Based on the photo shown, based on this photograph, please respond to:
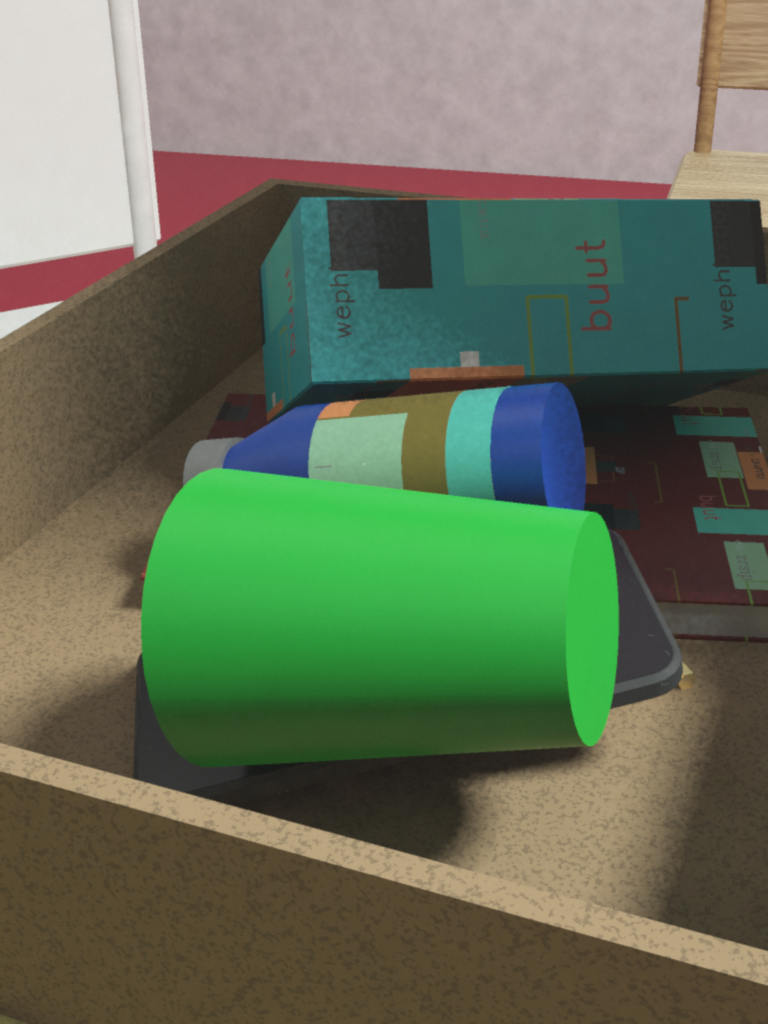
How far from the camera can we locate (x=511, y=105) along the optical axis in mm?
3658

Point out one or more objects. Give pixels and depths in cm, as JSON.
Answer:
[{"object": "cup", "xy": [373, 622], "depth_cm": 29.0}]

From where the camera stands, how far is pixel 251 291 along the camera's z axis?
0.612 metres

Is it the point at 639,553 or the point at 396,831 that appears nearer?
the point at 396,831

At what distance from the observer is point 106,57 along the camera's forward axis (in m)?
1.477

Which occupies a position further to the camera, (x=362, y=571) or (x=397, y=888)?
(x=362, y=571)

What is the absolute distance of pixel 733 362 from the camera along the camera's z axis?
46.9cm

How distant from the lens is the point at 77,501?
0.503 metres

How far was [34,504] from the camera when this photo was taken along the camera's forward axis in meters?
0.478

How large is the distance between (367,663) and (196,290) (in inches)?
12.19

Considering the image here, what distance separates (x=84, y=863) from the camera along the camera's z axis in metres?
0.263

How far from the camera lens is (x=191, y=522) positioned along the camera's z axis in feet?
1.020

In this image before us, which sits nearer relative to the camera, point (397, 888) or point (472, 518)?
point (397, 888)

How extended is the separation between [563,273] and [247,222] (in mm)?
192

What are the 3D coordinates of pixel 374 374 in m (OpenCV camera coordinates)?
(-0.003, -0.045, 0.438)

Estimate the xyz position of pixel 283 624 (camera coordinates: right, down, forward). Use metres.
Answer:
(-0.022, 0.025, 0.295)

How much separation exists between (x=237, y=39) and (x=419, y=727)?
378.1 centimetres

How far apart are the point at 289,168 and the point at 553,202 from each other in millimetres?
3497
